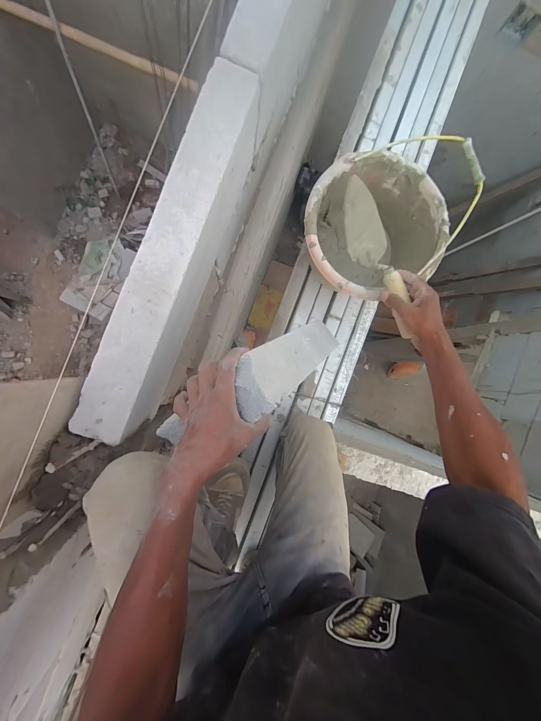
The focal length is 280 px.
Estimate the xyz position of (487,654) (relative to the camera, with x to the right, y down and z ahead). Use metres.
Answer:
(0.139, 0.189, 0.182)

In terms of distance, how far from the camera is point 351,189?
51.7cm

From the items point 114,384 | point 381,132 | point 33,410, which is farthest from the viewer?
point 381,132

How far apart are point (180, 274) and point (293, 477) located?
43.0cm

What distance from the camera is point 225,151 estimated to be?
0.429 m

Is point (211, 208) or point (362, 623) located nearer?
point (362, 623)

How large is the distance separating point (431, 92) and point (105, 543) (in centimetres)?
121.5

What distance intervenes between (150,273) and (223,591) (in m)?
0.471

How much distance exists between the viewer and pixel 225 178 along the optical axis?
446mm

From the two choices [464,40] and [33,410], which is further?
[464,40]

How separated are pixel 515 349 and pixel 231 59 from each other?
7.650ft

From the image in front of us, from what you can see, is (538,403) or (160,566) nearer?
(160,566)

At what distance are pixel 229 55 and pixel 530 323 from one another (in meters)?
2.326

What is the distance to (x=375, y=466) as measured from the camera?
0.891m

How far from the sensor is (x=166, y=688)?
0.247m

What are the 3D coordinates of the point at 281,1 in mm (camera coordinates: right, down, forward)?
(17, -551, 436)

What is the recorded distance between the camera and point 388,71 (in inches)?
30.19

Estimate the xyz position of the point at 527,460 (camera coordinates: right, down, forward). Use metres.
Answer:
(1.515, 0.588, 1.670)

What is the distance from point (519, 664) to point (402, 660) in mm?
78

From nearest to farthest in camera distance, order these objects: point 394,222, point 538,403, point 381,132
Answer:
1. point 394,222
2. point 381,132
3. point 538,403

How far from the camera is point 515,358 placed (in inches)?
75.82

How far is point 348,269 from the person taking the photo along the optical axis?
0.706 metres

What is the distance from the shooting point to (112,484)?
0.320 m
